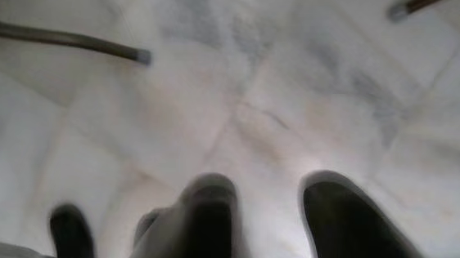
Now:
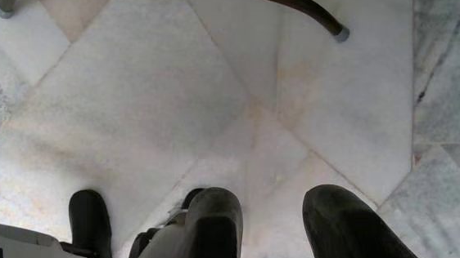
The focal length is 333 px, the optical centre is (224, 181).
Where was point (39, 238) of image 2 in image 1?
moved
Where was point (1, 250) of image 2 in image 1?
moved
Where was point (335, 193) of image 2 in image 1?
on the gripper
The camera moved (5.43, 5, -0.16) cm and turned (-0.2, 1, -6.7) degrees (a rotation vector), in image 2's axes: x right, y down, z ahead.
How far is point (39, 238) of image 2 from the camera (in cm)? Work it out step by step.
Match in image 1: it moved, so can't triangulate
Depth by eye ≈ 40.8 cm
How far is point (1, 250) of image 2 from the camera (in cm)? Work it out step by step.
Match in image 1: it moved, so can't triangulate
Depth by eye ≈ 33.4 cm
